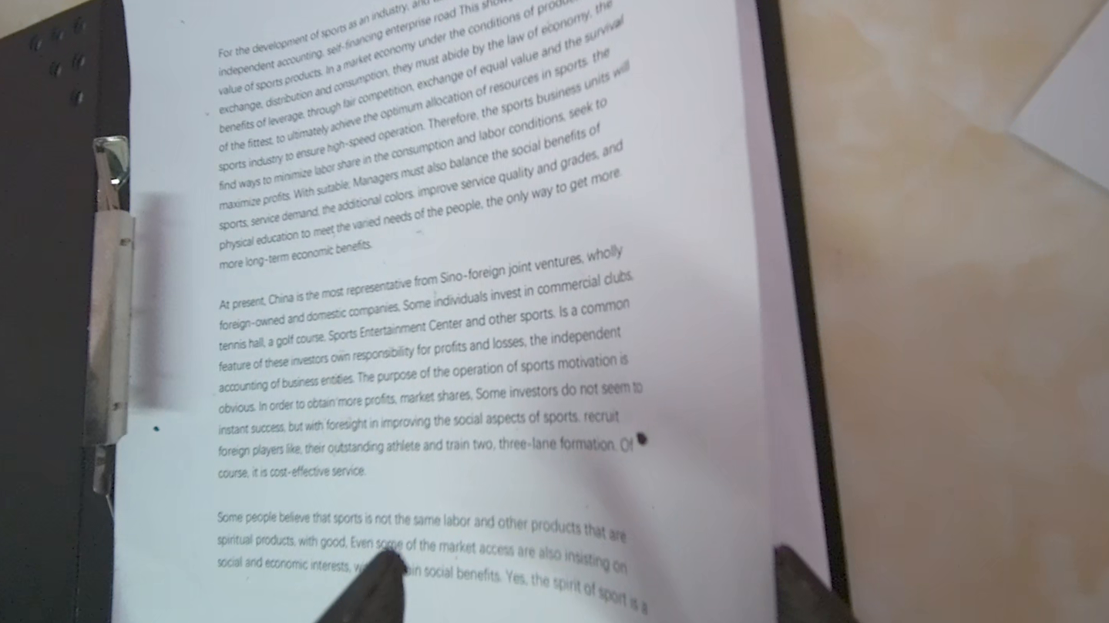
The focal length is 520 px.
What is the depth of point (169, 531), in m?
0.171
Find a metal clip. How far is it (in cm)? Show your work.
Position in the image: (109, 350)
Opposite edges: (104, 445), (115, 136)
Size in the image = √((115 − 104)² + (445 − 136)²) = 309 px
Physical size ≈ 10.7 cm
Distance from the camera = focal length × physical size / size in the image = 520 × 10.7 / 309 = 18.0 cm
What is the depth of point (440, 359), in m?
0.149
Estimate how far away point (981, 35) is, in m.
0.119
